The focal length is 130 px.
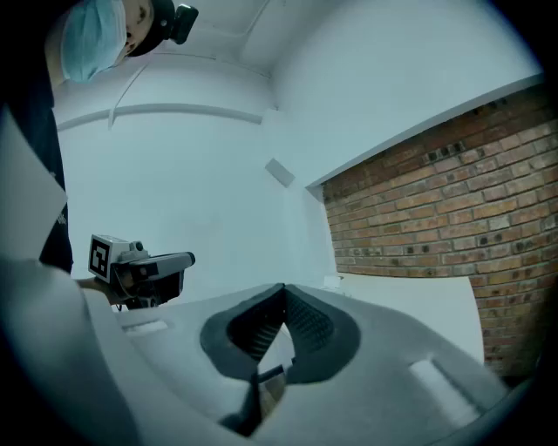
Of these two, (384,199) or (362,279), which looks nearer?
(384,199)

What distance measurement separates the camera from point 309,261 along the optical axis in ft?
2.89

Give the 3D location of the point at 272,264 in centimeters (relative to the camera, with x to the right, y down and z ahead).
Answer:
(-6.5, 29.4, 87.1)

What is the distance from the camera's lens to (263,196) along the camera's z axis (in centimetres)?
94.1

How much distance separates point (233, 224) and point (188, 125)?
33.61 inches

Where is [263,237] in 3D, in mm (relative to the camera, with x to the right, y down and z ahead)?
(-123, 109, 881)

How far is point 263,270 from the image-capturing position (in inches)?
32.88

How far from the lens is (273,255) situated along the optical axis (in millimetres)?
887

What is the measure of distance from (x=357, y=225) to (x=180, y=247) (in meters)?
1.08

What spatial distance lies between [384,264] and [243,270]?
0.85 m

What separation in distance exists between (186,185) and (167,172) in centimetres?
15.6

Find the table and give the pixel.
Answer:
(410, 297)

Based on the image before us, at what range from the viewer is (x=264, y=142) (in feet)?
3.33

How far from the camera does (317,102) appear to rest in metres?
0.73

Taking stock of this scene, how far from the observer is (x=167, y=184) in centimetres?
64.9

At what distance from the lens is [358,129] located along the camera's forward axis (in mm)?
553

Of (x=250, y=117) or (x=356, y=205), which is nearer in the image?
(x=356, y=205)

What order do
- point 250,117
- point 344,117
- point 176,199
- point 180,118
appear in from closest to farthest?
point 344,117 < point 176,199 < point 180,118 < point 250,117
